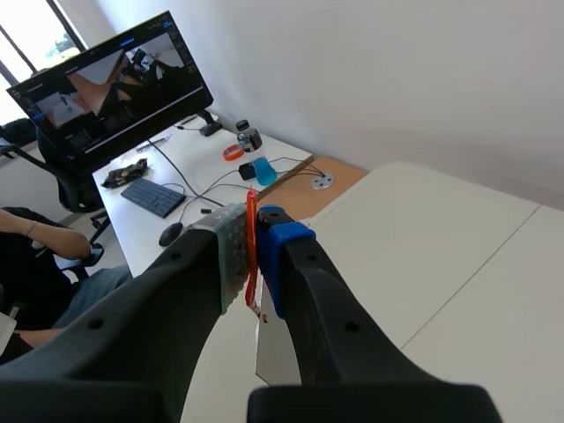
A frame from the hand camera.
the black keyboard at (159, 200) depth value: 130.9 centimetres.
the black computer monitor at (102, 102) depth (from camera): 126.3 centimetres.
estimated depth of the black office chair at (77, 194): 246.0 centimetres.
